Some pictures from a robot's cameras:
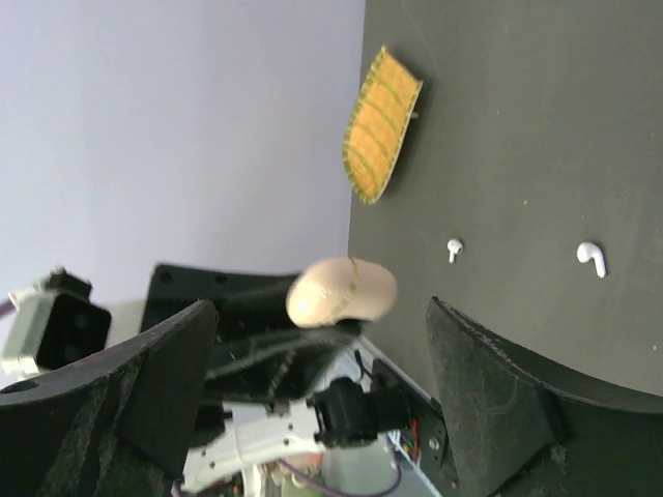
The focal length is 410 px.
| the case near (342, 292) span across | 1.1 in |
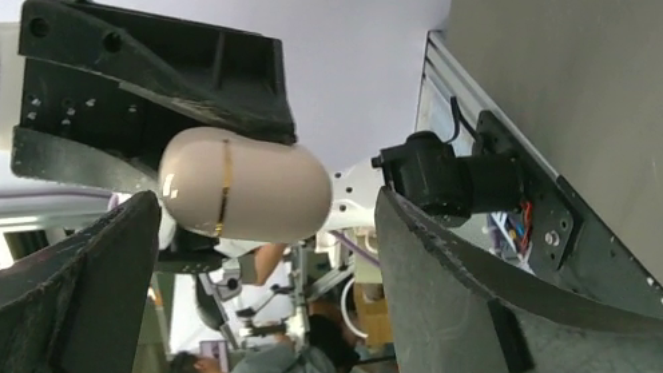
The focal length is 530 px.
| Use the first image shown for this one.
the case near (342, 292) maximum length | 2.1 in |
